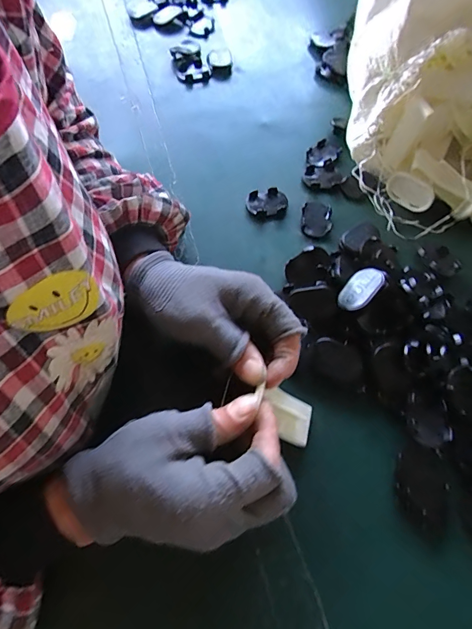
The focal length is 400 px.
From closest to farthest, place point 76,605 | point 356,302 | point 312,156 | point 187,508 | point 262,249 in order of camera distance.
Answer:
point 187,508, point 76,605, point 356,302, point 262,249, point 312,156

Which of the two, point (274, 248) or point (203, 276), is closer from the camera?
point (203, 276)

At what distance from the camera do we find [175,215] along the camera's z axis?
0.320 m

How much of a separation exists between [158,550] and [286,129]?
43.1 cm

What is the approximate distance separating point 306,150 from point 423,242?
163 millimetres

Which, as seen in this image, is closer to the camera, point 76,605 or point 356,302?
point 76,605

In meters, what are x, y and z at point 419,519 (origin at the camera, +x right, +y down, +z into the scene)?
(0.127, 0.141, 0.280)

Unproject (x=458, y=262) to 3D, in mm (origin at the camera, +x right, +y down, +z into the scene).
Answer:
(216, -51, 381)

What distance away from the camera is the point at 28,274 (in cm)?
15.4

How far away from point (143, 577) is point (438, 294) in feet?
1.057

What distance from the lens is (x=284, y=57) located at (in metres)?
0.531

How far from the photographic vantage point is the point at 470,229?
0.413 meters

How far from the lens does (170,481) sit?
21.3 cm

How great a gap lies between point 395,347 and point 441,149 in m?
0.235

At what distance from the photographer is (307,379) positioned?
1.070ft

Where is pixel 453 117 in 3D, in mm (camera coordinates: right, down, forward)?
(223, -202, 396)

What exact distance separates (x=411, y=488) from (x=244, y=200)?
29.2cm

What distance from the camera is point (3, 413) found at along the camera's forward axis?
178mm

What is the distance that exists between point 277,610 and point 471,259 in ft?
1.120

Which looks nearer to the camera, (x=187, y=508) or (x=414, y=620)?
(x=187, y=508)

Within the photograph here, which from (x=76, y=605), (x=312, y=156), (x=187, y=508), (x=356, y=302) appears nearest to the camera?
(x=187, y=508)

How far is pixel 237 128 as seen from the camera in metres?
0.452

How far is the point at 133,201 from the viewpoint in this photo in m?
0.289
